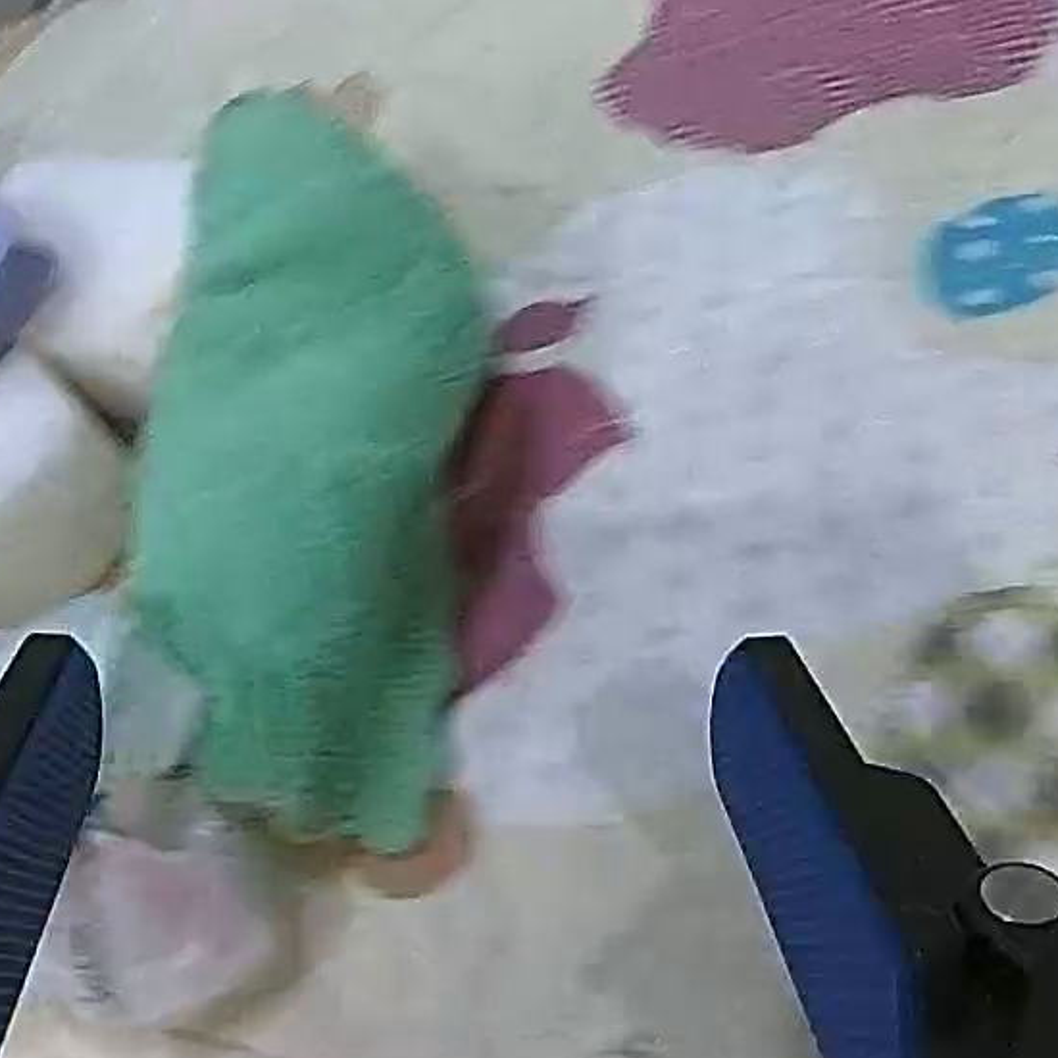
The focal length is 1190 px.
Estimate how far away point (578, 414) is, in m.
0.220
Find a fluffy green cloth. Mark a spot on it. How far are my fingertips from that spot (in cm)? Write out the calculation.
Where the fingertips would meet: pixel (395, 690), depth ≈ 12.9 cm
Fluffy green cloth: pixel (318, 377), depth ≈ 19.3 cm
Ahead = object depth - fingertip depth = 19.3 - 12.9 = 6.4 cm
Right of the fingertips ≈ -1.2 cm
Down from the fingertips ≈ -3.4 cm
Total distance = sqrt(ahead^2 + right^2 + down^2) = sqrt(6.4^2 + (-1.2)^2 + (-3.4)^2) = 7.3 cm
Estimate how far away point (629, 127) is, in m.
0.267
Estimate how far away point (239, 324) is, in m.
0.201
